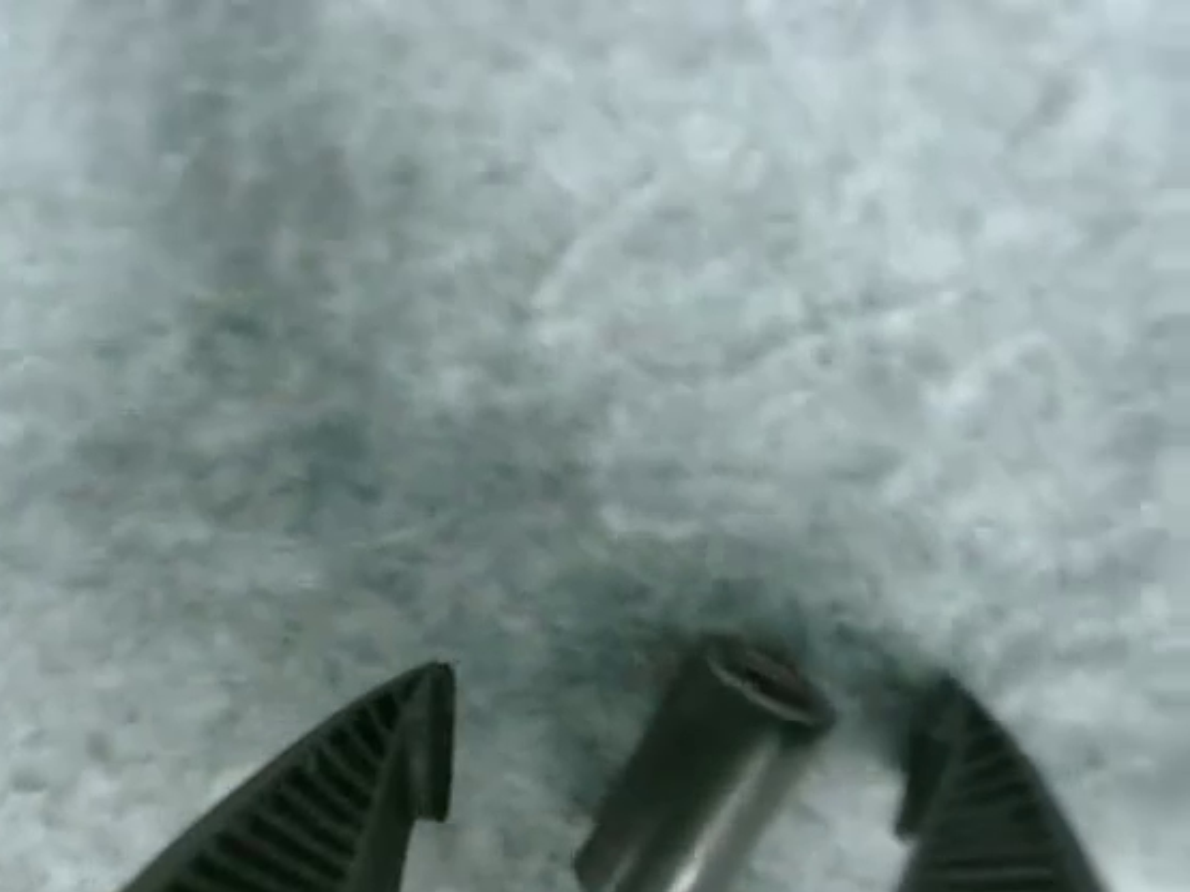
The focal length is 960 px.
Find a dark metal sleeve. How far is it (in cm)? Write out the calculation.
Location: (693, 796)
Endpoints: (636, 749), (761, 829)
Apparent size = √((761 − 636)² + (829 − 749)²) = 148 px
Actual size ≈ 1.7 cm
Depth = focal length × actual size ÷ apparent size = 960 × 1.7 ÷ 148 = 11.0 cm
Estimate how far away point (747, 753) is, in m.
0.109
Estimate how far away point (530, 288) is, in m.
0.122
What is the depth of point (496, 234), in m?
0.123
